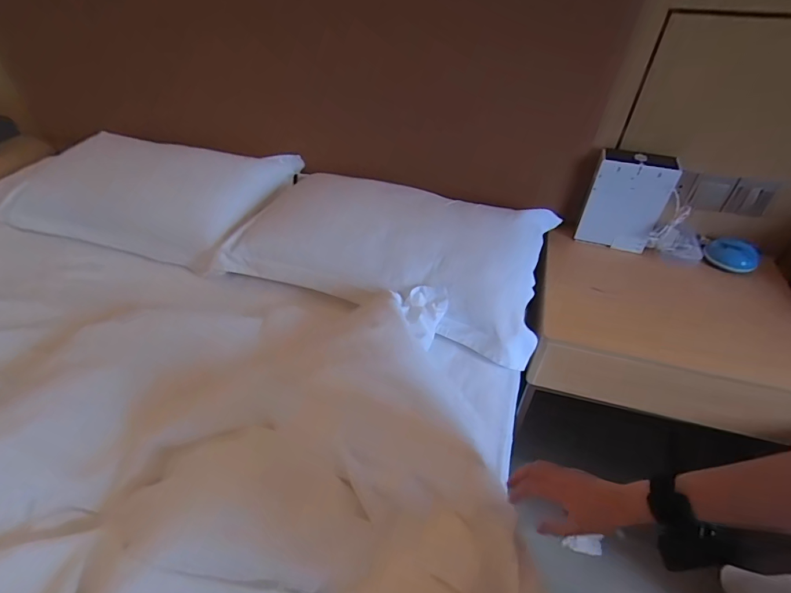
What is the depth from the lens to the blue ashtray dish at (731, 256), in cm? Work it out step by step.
Edges: (702, 249), (760, 261)
Actual size across the line of sight ≈ 14.8 cm
Size in pixels = √((760 - 702)² + (261 - 249)²) = 59 px
Focal length ≈ 400 px
Depth = focal length × actual size / size in pixels = 400 × 14.8 / 59 = 100.3 cm
